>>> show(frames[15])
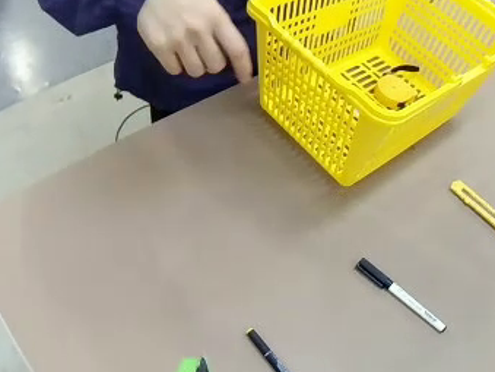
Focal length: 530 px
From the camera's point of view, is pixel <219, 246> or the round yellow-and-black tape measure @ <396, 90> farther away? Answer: round yellow-and-black tape measure @ <396, 90>
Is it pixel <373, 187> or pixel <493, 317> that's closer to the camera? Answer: pixel <493, 317>
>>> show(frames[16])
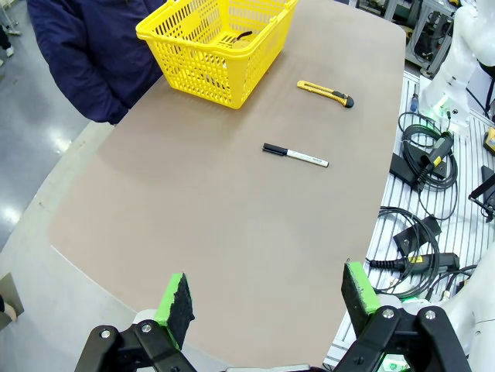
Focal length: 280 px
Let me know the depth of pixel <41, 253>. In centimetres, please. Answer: 130.8
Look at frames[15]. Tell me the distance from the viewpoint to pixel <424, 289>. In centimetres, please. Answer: 63.8
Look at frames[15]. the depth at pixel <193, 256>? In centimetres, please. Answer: 63.1
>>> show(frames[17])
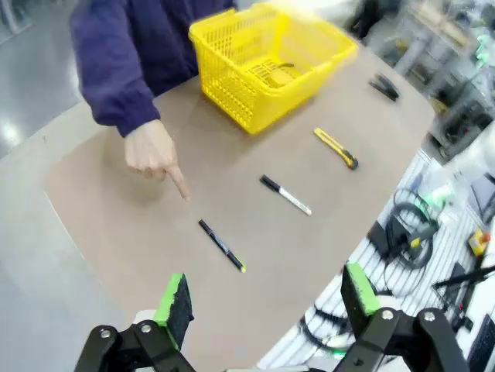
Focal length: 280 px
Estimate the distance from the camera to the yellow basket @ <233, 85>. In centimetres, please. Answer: 54.3
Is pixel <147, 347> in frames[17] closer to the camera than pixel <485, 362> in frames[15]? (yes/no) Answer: Yes.
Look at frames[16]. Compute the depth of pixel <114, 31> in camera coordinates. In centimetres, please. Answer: 55.5
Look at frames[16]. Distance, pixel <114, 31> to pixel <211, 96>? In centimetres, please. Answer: 30.3
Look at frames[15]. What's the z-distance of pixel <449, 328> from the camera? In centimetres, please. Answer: 60.9
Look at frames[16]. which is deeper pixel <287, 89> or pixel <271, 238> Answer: pixel <287, 89>
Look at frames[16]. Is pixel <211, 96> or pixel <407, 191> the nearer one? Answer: pixel <211, 96>
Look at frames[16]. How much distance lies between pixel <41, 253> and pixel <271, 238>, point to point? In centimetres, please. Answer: 152.0
